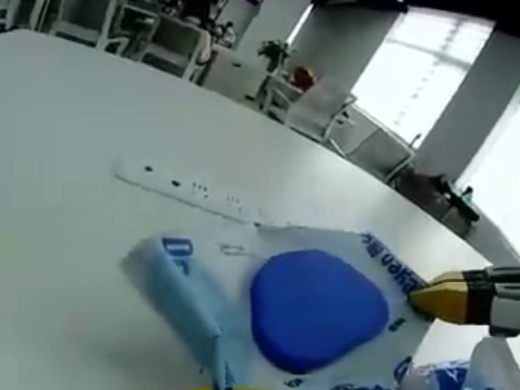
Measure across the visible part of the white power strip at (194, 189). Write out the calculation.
Real size ≈ 13.6 cm
Endpoints: (117, 163), (269, 215)
Size in pixels = sqrt((269 - 117)^2 + (215 - 163)^2) = 161 px
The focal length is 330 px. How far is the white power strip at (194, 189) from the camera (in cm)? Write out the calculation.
Distance = focal length * real size / size in pixels = 330 * 13.6 / 161 = 27.9 cm
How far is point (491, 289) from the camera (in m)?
0.180
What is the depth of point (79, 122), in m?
0.257
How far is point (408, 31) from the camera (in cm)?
314.5
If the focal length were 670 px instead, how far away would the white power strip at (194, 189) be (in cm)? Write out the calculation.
Distance = focal length * real size / size in pixels = 670 * 13.6 / 161 = 56.6 cm
